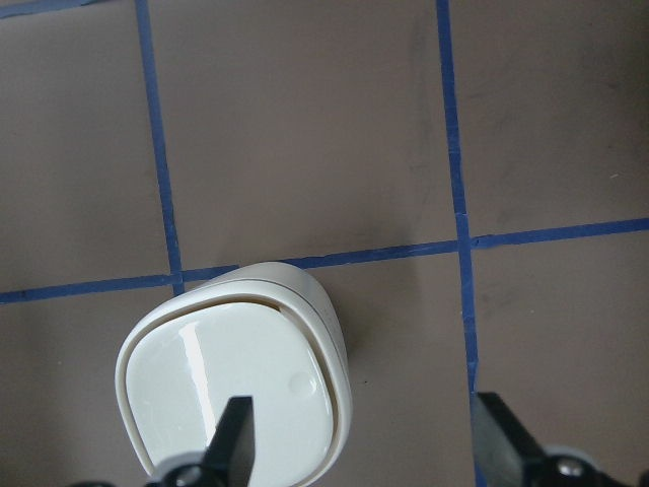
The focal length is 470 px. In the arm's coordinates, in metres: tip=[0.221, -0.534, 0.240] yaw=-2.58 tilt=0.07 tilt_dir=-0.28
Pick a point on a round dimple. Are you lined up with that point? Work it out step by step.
Round dimple: pixel (302, 386)
Where the gripper would land: (356, 301)
Error right in the image ≈ -0.031 m
Error up in the image ≈ -0.025 m
Image right, in the arm's axes = (cos(yaw), sin(yaw)) = (cos(-2.58), sin(-2.58)) = (-0.846, -0.533)
Image up, in the arm's axes = (-sin(yaw), cos(yaw)) = (0.533, -0.846)
Move = error right × image right + error up × image up = -0.031 × (-0.846, -0.533) + (-0.025) × (0.533, -0.846) = (0.013, 0.038) m
New position = tip + move = (0.221, -0.534) + (0.013, 0.038) = (0.234, -0.496) m
Length of the move = √(0.013² + 0.038²) = 0.040 m
Lined up (within 0.02 m)? 0.040 ≥ 0.02, so no
